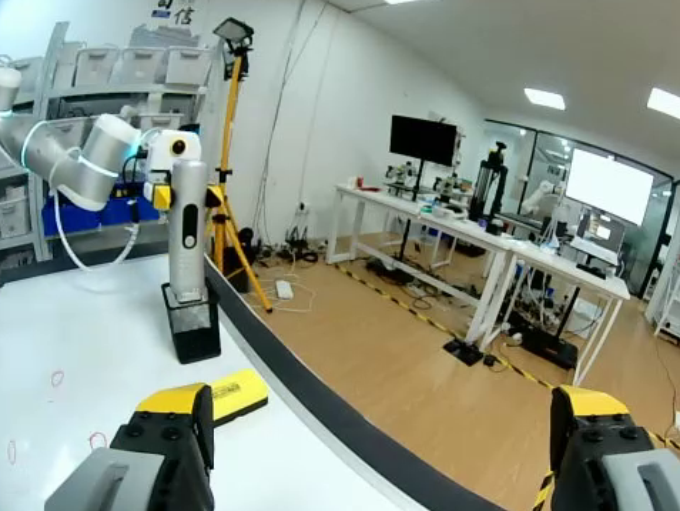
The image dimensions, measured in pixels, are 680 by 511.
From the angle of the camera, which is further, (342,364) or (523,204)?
(523,204)

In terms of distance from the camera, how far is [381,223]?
4116mm

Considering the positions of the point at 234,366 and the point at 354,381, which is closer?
the point at 234,366

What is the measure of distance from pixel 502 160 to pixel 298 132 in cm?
285.8

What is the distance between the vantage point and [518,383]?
4.831ft

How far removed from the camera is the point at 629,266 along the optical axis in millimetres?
3649

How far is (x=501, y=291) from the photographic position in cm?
168.1

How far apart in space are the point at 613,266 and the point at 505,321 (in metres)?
0.962

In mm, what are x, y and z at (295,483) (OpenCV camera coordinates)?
(-55, 233, 244)

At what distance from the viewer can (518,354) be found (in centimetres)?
176.4

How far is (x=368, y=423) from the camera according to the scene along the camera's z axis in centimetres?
34.2

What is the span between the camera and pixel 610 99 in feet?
7.192

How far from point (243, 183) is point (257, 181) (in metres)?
0.145

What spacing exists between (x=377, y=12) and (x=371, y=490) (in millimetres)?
3487

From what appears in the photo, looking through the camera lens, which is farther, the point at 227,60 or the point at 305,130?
the point at 305,130

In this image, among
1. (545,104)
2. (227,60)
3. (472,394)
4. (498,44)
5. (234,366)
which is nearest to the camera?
(234,366)

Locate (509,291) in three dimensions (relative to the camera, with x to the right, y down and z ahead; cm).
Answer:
(154.5, 33.5, 242.8)

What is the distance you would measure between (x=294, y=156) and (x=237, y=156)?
2.004 feet

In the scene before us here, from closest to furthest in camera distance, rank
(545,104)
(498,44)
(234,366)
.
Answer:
(234,366) < (498,44) < (545,104)

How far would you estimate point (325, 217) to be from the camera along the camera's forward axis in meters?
3.393

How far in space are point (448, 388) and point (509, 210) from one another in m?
4.874

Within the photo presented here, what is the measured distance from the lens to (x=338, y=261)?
2.926 metres

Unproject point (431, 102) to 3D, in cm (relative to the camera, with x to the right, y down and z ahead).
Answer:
(126.0, -225.0, 382.8)
